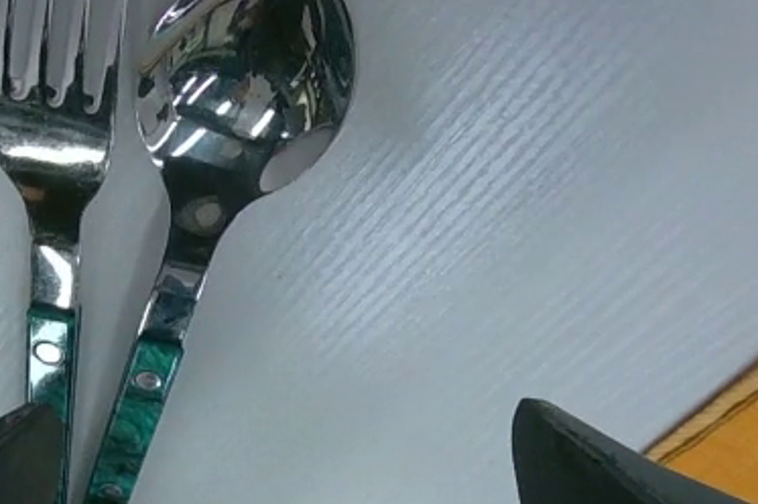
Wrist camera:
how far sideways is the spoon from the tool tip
left: 0.7 centimeters
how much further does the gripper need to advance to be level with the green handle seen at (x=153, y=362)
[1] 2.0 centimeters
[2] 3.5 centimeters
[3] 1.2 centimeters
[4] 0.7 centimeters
[2]
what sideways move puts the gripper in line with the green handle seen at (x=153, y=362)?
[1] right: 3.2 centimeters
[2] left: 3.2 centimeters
[2]
